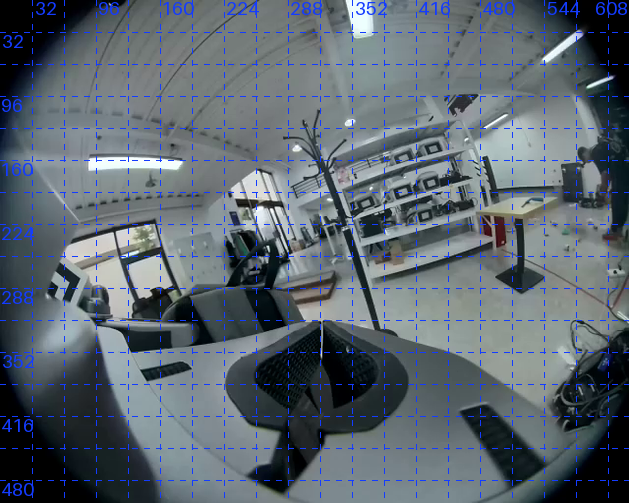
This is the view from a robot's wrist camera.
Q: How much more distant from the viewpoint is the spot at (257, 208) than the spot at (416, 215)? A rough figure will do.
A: 13 feet
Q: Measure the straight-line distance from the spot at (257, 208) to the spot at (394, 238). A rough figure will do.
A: 17 feet
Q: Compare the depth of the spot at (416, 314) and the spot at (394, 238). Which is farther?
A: The spot at (394, 238)
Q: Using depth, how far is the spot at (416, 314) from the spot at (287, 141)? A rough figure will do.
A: 11 feet
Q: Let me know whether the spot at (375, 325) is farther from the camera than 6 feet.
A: No
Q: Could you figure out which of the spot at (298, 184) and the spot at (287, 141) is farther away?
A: The spot at (298, 184)
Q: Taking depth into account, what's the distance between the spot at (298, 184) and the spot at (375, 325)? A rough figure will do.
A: 28 feet
